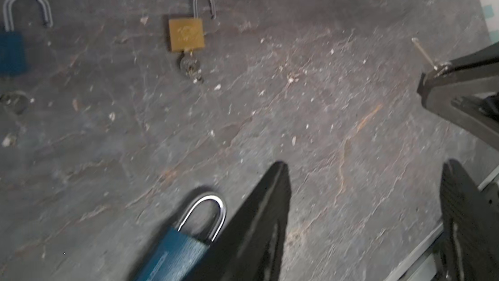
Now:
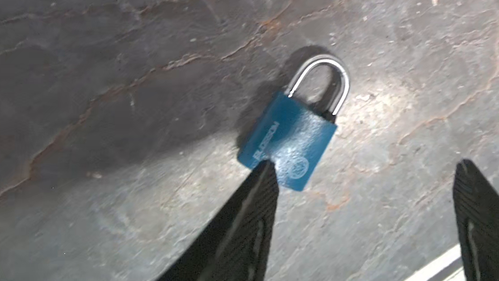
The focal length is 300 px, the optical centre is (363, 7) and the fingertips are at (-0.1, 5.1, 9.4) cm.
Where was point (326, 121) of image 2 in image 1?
[206, 246]
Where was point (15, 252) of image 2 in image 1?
out of view
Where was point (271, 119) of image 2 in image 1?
[161, 251]
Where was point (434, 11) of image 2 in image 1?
[293, 149]
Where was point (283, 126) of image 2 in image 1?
[171, 255]
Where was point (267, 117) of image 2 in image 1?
[158, 250]
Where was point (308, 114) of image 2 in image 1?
[191, 242]
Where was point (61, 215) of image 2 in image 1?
out of view
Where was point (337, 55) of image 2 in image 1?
[219, 191]
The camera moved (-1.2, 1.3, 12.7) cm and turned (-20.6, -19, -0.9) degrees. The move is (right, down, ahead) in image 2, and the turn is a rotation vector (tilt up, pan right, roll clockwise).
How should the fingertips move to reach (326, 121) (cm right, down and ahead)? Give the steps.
In image 1: (206, 246)
Lens distortion: small, but non-square pixels can throw off triangulation
Depth by eye ~ 15.3 cm
Right of the camera ~ -1.9 cm
Down from the camera ~ 5.4 cm
From the fingertips = (right, down, depth) - fingertips = (-1.9, 5.4, 15.3) - (-0.1, 5.1, 9.4) = (-1.8, 0.3, 5.9) cm
Between the fingers? no
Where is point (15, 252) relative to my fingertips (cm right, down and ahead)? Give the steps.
In image 1: out of view, so can't triangulate
Depth by eye ~ 11.6 cm
Right of the camera ~ -13.5 cm
Down from the camera ~ 8.8 cm
From the fingertips = (right, down, depth) - fingertips = (-13.5, 8.8, 11.6) - (-0.1, 5.1, 9.4) = (-13.4, 3.7, 2.2) cm
Between the fingers? no
